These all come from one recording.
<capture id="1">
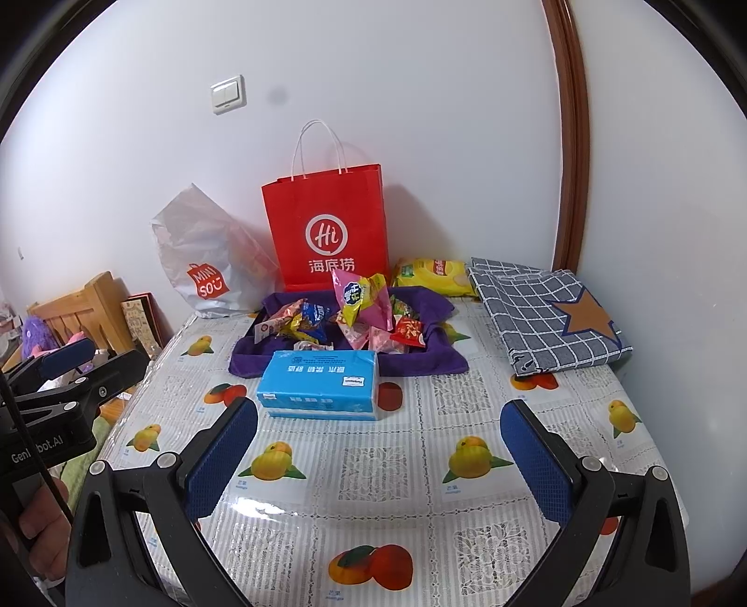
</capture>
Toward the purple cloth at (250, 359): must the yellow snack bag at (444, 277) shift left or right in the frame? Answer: Left
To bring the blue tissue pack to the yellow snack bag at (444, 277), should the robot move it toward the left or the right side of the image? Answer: Right
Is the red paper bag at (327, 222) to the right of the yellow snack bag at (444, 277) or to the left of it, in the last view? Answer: Left
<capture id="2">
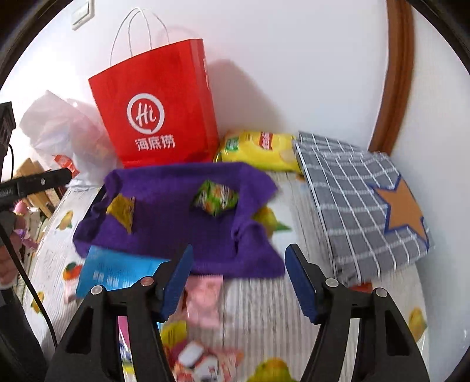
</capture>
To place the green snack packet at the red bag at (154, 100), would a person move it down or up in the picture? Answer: Up
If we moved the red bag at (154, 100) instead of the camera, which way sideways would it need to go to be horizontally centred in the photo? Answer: Right
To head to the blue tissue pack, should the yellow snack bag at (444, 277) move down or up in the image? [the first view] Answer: Down
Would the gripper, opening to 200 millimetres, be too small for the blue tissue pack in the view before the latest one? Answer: No
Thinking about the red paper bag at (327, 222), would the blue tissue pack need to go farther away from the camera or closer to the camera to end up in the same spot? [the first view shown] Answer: Farther
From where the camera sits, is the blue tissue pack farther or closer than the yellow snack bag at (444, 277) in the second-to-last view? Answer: Closer
